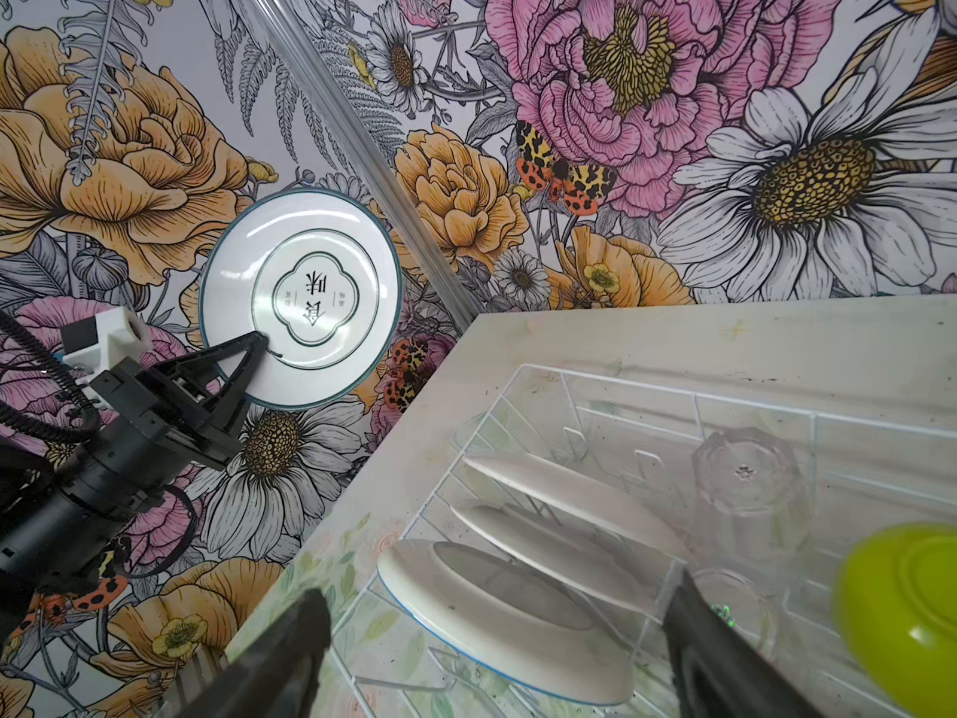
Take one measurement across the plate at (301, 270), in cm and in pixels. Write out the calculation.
True size ≈ 17.6 cm
Edges: (236, 220), (369, 371)
Size in the image = sqrt((369 - 236)^2 + (371 - 220)^2) = 201 px
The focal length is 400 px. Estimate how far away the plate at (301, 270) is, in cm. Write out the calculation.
Distance = focal length * true size / size in the image = 400 * 17.6 / 201 = 35.0 cm
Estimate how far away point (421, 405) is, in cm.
76.4
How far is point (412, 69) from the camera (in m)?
0.586
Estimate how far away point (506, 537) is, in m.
0.277
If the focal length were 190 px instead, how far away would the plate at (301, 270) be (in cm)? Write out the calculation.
Distance = focal length * true size / size in the image = 190 * 17.6 / 201 = 16.6 cm
